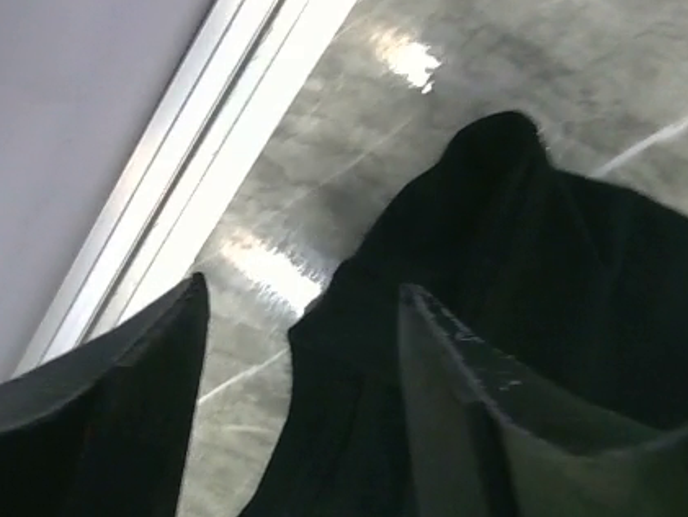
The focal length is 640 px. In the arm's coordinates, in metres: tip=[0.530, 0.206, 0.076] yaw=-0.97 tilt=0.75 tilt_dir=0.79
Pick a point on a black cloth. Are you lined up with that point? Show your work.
Black cloth: pixel (629, 305)
Spot straight below the gripper: (342, 251)
Error right in the image: about 0.083 m
Error up in the image: about -0.008 m
Image right, in the arm's axes = (cos(yaw), sin(yaw)) = (cos(-0.97), sin(-0.97)) = (0.565, -0.825)
Image up, in the arm's axes = (-sin(yaw), cos(yaw)) = (0.825, 0.565)
Move = error right * image right + error up * image up = 0.083 * (0.565, -0.825) + (-0.008) * (0.825, 0.565) = (0.040, -0.073) m
Goal = tip + move = (0.530, 0.206) + (0.040, -0.073) = (0.570, 0.133) m
Distance to move = sqrt(0.040^2 + (-0.073)^2) = 0.083 m
Lined up (within 0.02 m)? 0.083 >= 0.02, so no
